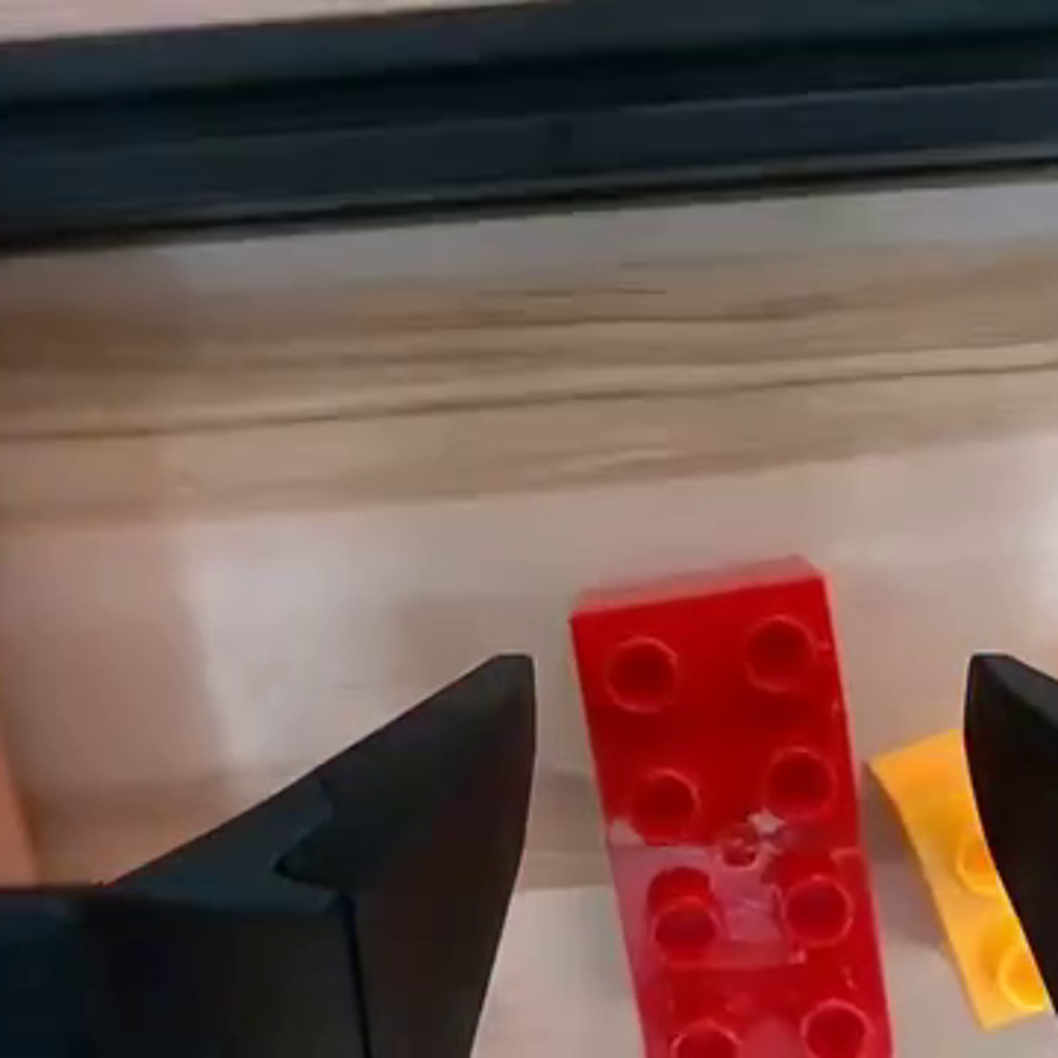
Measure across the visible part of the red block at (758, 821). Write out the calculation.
Physical size: about 2.9 cm
Edges: (609, 845), (853, 806)
Size in the image = sqrt((853 - 609)^2 + (845 - 806)^2) = 247 px
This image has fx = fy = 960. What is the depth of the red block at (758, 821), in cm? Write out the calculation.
Distance = focal length * physical size / size in the image = 960 * 2.9 / 247 = 11.3 cm
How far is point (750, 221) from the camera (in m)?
0.128
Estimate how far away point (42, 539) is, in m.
0.130
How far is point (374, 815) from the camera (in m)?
0.068
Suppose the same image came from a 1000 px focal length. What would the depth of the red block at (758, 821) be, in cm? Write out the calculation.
Distance = focal length * physical size / size in the image = 1000 * 2.9 / 247 = 11.7 cm
